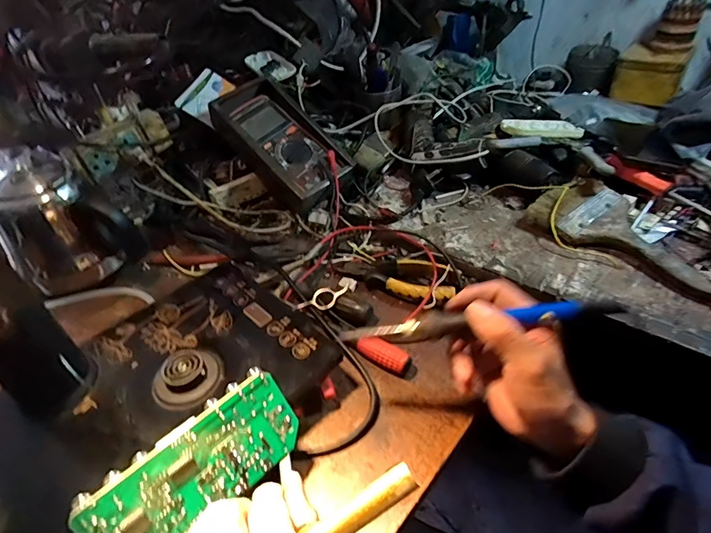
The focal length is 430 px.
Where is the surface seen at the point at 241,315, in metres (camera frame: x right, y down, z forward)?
(-0.117, 0.050, 0.440)

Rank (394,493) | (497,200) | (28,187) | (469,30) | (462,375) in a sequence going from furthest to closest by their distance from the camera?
(469,30)
(497,200)
(28,187)
(462,375)
(394,493)

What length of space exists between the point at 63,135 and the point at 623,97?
0.865 m

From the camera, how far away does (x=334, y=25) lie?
81.8 centimetres

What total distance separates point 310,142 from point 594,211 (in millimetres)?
389

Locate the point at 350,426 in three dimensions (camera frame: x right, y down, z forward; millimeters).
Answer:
(-5, 146, 392)

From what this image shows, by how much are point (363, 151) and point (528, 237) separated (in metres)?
0.295

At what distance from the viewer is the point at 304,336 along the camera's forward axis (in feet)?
1.355

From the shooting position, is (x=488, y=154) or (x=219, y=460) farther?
(x=488, y=154)

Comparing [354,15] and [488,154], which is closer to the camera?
[488,154]

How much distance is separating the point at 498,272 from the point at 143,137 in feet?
1.650

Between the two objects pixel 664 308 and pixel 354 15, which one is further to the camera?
pixel 354 15

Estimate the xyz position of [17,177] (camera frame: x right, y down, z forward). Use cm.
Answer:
(-38.2, -10.1, 48.8)

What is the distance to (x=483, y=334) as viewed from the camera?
319 mm

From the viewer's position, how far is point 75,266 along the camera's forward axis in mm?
538

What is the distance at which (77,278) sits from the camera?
541mm

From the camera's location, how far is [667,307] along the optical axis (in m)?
0.435

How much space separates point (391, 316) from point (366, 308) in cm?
4.0

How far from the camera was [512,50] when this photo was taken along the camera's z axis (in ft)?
2.895

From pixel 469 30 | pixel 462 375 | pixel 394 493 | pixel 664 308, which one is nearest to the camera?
pixel 394 493

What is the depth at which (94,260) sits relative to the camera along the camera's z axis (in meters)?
0.545

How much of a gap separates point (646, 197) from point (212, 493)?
1.901 feet

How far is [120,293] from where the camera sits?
0.528m
